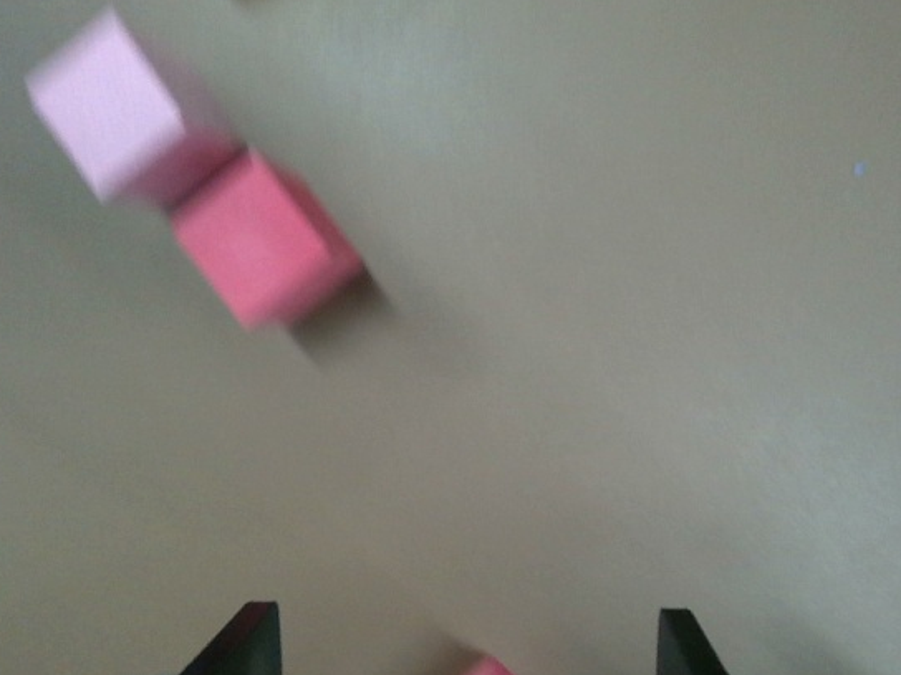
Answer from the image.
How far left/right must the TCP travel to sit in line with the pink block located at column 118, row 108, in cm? 18.0 centimetres to the left
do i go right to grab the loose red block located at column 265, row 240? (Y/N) N
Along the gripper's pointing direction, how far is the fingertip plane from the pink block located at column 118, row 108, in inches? 6.4 inches
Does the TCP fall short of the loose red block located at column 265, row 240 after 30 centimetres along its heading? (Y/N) N
